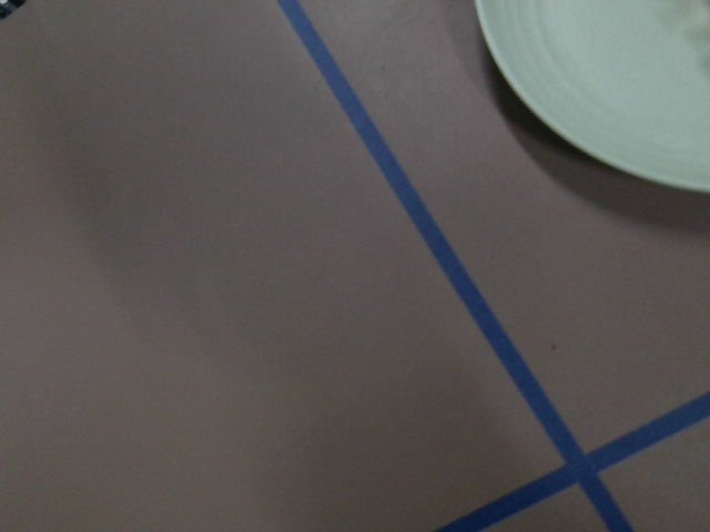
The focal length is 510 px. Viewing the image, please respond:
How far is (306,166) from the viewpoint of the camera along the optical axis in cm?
28.7

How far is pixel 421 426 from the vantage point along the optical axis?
0.876 feet

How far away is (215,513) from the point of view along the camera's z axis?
0.932ft

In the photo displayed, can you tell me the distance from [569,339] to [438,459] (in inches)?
3.56

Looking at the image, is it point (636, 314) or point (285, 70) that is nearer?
point (636, 314)

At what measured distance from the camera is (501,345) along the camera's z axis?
262 millimetres

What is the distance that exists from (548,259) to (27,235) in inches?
12.12

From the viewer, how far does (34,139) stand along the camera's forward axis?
0.32 meters

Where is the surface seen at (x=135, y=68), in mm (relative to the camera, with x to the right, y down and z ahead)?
(-133, -119, 311)

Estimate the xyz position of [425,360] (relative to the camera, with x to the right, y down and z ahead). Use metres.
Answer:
(0.037, 0.051, 0.269)

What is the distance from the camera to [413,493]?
266 millimetres

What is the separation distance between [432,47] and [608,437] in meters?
0.22

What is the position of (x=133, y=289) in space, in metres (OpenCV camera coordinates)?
(-0.131, 0.015, 0.302)

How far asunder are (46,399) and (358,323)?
197mm

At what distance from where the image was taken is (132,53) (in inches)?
12.28

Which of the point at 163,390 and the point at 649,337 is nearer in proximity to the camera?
the point at 649,337

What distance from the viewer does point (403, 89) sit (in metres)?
0.28

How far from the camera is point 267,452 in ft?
0.92

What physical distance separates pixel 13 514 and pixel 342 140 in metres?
0.30

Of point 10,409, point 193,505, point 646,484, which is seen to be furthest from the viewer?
point 10,409

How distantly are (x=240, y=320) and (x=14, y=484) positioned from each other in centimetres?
17.6

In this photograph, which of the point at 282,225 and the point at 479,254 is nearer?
the point at 479,254

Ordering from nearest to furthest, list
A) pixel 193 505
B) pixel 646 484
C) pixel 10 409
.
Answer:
pixel 646 484 < pixel 193 505 < pixel 10 409
